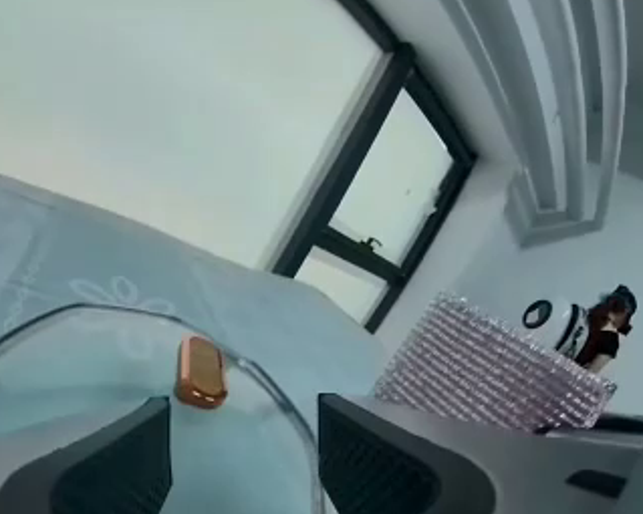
**Question:** Quick one: depth of the lid at (x=67, y=369) in inches? A rough figure will do. Tell me briefly.
**Answer:** Roughly 7 inches from the viewpoint.

**Question:** checking depth order, the surface at (x=363, y=196) or the surface at (x=273, y=9) nearer the camera? Tell me briefly.
**Answer:** Looks like the surface at (x=273, y=9).

**Question:** Tell me which of the surface at (x=327, y=43) and the surface at (x=146, y=11) sits nearer to the lens. Tell me briefly.
**Answer:** The surface at (x=146, y=11) is closer to the camera.

**Question:** How far is the surface at (x=63, y=107) from where the picture was taken in inches? A rough figure will do. Tell me briefly.
**Answer:** The surface at (x=63, y=107) sits about 24 inches away.

**Question:** Estimate the camera's range to the surface at (x=204, y=144). I need it in inches. A rough figure will do. Tell me briefly.
**Answer:** Somewhere near 37 inches.

**Question:** depth of the surface at (x=240, y=158)
I need it in inches. A rough figure will do. Tell me briefly.
**Answer:** About 41 inches from the camera.

